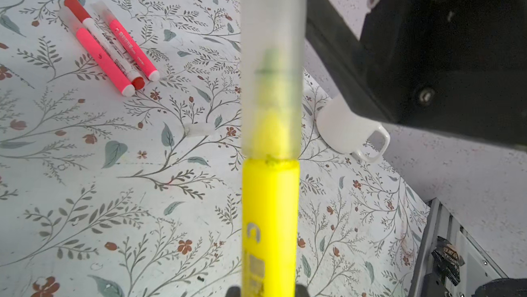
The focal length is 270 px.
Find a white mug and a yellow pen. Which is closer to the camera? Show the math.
White mug: at (344, 127), depth ≈ 45.8 cm
Yellow pen: at (268, 181), depth ≈ 6.3 cm
Depths: 6.3 < 45.8
Closer: yellow pen
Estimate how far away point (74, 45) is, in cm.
32.4
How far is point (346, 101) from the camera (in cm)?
10.7
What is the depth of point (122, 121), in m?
0.301
